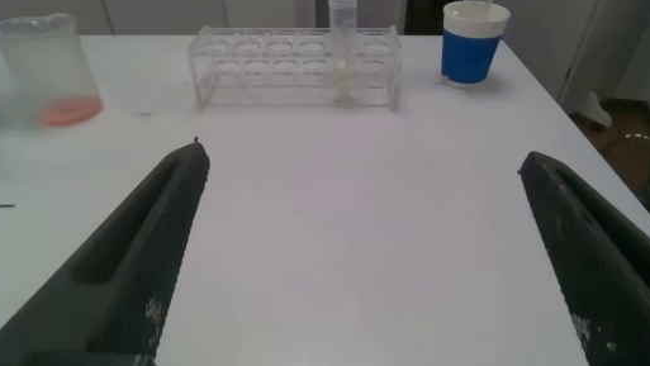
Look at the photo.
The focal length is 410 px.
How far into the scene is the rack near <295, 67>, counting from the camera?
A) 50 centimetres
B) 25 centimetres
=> A
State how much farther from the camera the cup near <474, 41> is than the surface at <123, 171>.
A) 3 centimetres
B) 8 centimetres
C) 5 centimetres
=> B
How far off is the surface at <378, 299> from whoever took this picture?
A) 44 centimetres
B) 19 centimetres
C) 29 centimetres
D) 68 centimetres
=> C
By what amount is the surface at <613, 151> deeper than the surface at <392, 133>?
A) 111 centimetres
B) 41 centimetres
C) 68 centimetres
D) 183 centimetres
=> A
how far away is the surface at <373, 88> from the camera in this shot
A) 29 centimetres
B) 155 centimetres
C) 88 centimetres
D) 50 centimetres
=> D
